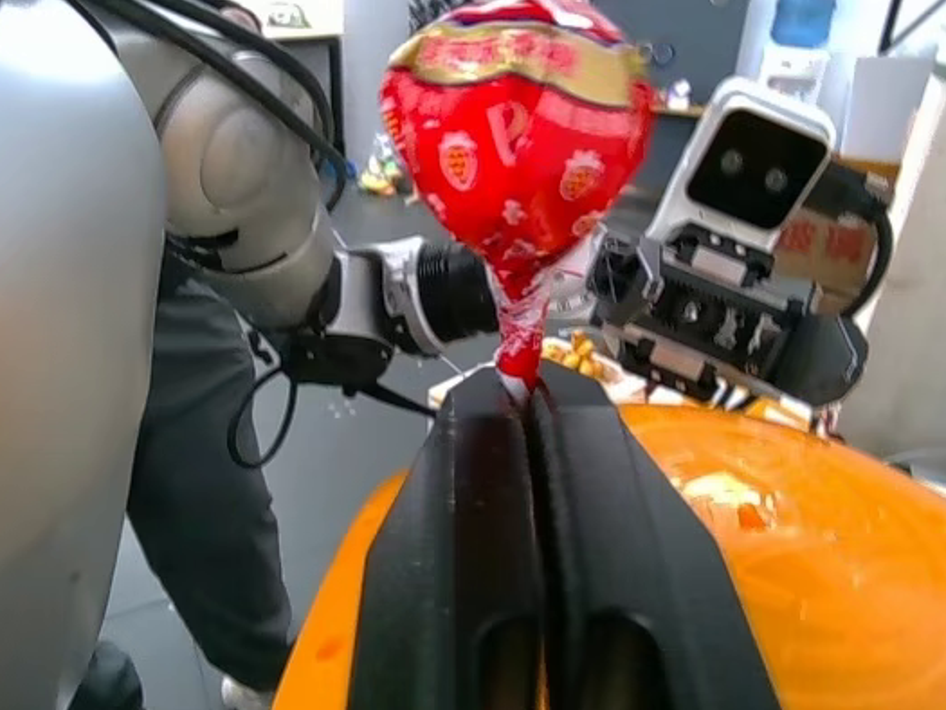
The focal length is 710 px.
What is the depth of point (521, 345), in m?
0.089
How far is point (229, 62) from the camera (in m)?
0.253
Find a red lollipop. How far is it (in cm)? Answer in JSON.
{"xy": [518, 101], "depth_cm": 7.5}
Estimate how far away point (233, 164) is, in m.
0.267
